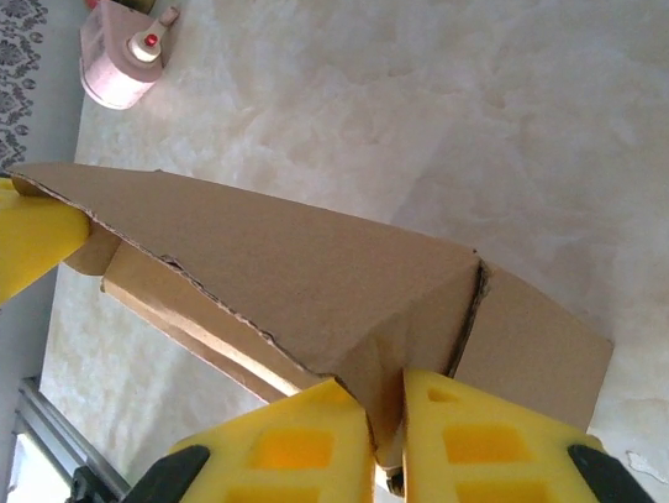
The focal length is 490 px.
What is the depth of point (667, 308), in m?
0.209
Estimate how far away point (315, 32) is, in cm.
35.9
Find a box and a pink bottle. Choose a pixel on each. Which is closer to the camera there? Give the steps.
Box: pixel (289, 293), depth ≈ 9.2 cm
Pink bottle: pixel (121, 38), depth ≈ 45.5 cm
Compare the depths: 9.2 < 45.5
Answer: box
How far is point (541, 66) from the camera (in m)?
0.253
